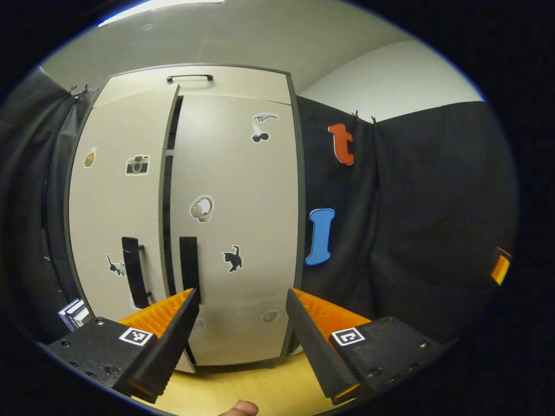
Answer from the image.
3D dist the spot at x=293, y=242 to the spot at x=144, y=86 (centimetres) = 54.6
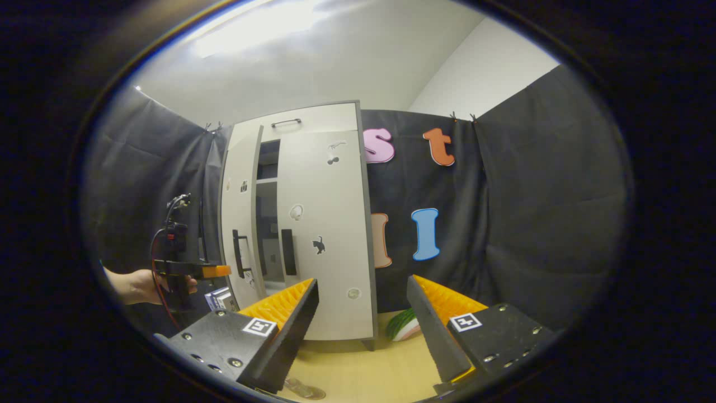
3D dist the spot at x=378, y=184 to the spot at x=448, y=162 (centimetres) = 46.1
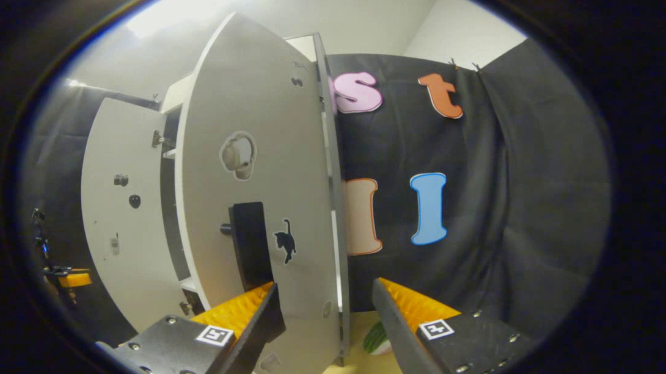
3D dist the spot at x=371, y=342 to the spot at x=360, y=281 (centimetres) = 30.0
